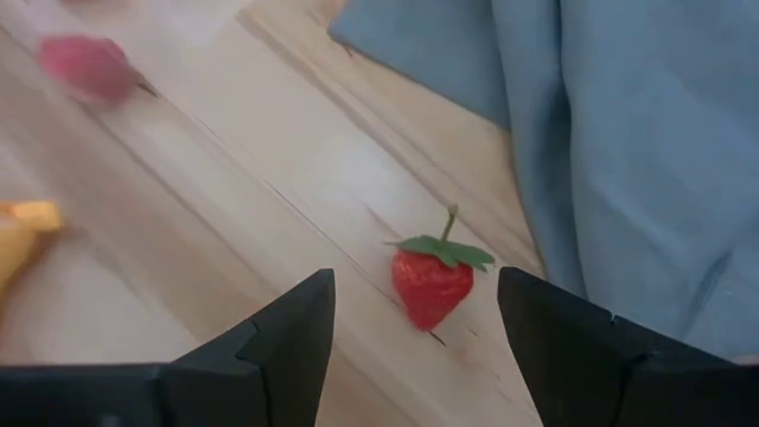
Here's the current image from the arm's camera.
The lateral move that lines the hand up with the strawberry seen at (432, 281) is 8 mm right.
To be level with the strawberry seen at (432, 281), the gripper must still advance 27 mm.
